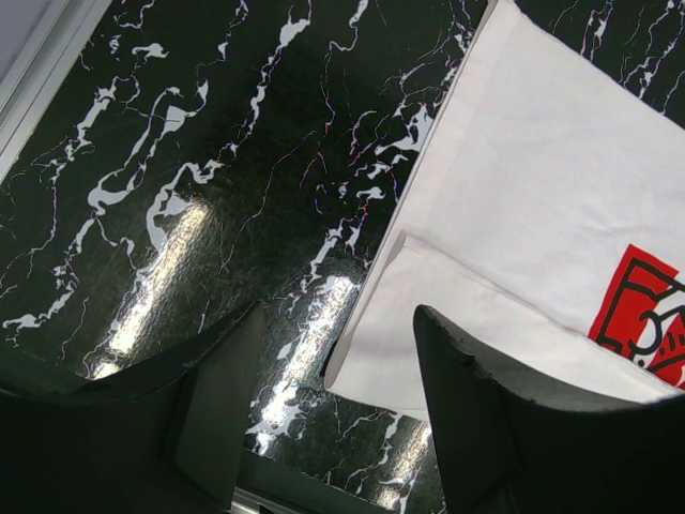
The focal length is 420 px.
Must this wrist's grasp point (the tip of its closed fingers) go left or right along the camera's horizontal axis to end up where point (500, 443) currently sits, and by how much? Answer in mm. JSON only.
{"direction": "right", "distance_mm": 30}

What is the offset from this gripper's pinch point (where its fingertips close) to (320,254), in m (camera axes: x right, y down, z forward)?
(-0.017, -0.024, 0.181)

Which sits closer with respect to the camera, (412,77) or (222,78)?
(222,78)

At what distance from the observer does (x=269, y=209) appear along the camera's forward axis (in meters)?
0.32

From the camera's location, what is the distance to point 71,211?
290 mm

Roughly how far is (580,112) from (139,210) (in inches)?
14.82

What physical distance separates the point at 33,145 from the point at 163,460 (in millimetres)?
302

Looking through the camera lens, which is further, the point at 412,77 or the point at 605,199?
the point at 605,199

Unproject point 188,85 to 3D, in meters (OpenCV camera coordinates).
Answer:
(-0.112, -0.127, 0.300)

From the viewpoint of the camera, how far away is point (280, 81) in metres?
0.31

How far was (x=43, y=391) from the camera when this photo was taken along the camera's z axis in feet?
0.97

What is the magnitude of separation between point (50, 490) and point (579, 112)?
0.43 meters

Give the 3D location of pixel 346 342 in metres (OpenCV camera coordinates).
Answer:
(0.002, 0.064, 0.330)

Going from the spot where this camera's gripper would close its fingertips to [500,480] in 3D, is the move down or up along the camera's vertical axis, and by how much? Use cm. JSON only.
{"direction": "down", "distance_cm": 1.9}

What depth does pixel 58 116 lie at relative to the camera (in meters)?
0.28

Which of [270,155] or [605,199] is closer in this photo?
[270,155]

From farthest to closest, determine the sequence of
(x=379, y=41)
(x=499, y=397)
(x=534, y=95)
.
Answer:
(x=534, y=95) → (x=379, y=41) → (x=499, y=397)

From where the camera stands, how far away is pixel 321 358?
0.34 metres

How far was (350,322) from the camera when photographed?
33.7 centimetres

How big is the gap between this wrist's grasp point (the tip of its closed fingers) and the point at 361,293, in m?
0.19

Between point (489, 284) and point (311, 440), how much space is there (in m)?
0.20

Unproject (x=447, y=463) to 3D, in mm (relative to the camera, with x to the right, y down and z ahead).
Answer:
(27, 53, 108)

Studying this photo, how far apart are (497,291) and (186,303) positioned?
0.25 meters

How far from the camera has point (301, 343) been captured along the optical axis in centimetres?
33.2

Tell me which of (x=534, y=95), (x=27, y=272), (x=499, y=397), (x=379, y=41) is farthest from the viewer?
(x=534, y=95)

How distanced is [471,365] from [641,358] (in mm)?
412

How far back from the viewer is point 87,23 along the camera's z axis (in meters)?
0.28
